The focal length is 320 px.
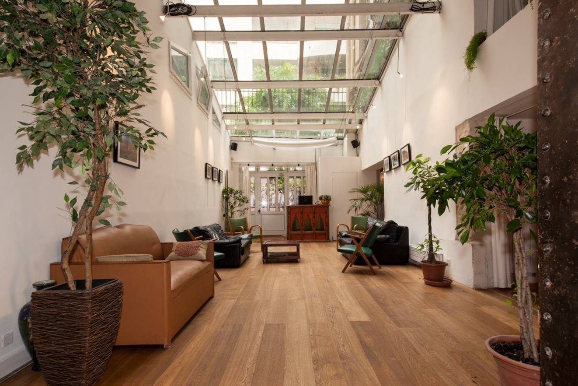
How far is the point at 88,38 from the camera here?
77.9 inches

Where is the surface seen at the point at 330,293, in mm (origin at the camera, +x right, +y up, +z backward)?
(543, -1313, -4251)

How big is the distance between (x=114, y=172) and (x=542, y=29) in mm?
3756

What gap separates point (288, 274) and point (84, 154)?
4113 mm

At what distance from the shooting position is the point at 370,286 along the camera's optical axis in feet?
15.1

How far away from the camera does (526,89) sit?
3.11 meters

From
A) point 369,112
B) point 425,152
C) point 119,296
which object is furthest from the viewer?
point 369,112

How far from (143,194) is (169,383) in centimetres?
283

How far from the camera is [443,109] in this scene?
4885 millimetres

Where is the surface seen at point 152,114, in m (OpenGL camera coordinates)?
(-1.88, 1.08, -4.49)

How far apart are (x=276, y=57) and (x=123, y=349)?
6771 millimetres

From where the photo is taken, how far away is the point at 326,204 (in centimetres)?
1030

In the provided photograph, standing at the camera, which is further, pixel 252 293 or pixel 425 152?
pixel 425 152

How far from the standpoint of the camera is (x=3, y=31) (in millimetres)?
1783

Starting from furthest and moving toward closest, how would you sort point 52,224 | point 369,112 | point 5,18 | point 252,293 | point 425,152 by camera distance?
point 369,112, point 425,152, point 252,293, point 52,224, point 5,18

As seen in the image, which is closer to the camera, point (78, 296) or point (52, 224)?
point (78, 296)

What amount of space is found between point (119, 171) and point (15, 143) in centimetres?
141

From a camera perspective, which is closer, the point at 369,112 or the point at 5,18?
the point at 5,18

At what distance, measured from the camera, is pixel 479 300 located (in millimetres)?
3752

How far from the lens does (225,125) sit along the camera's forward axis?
10875mm

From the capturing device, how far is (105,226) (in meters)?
3.30

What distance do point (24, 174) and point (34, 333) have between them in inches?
46.1

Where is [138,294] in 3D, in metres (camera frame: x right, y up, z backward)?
(-1.19, -0.80, -2.56)
